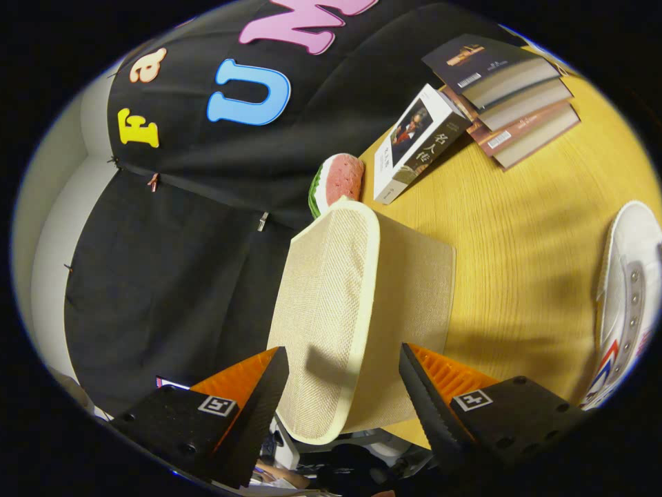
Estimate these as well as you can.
Operator: What's the camera depth reading for the point at (516, 322)? Round it. Say it as you would aloud.
Robot: fifteen centimetres
Operator: how far is it the point at (476, 351) to the point at (212, 390)
Round it. Say it as you would aloud.
Robot: twenty-five centimetres
Operator: The point at (212, 390) or the point at (277, 211), which one's closer?
Robot: the point at (212, 390)
